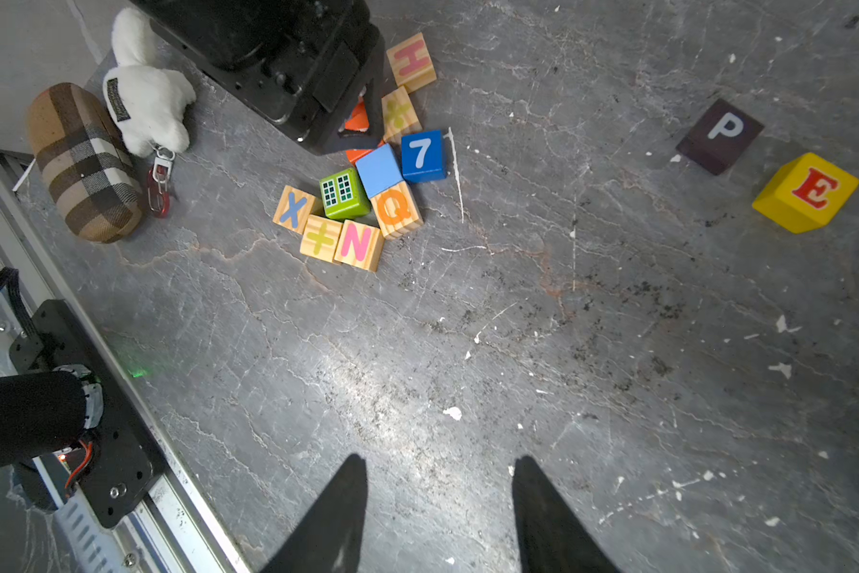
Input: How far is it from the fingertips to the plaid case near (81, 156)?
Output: Around 39 centimeters.
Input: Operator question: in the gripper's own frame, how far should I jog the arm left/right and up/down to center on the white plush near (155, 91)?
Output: 24 centimeters to the left / 10 centimeters up.
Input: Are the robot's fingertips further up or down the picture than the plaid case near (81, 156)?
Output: Down.
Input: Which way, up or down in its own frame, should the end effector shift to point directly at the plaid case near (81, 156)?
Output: Up.
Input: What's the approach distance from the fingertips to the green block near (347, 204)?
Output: Around 17 centimeters.
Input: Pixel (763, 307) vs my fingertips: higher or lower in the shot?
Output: Higher.
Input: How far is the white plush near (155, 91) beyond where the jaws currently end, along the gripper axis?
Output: Around 24 centimeters.
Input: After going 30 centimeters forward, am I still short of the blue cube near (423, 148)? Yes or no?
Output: No.
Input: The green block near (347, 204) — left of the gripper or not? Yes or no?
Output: Yes.
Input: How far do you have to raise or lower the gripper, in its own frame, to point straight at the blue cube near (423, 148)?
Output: 7 centimeters up.
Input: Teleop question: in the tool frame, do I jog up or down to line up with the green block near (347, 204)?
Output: Up.
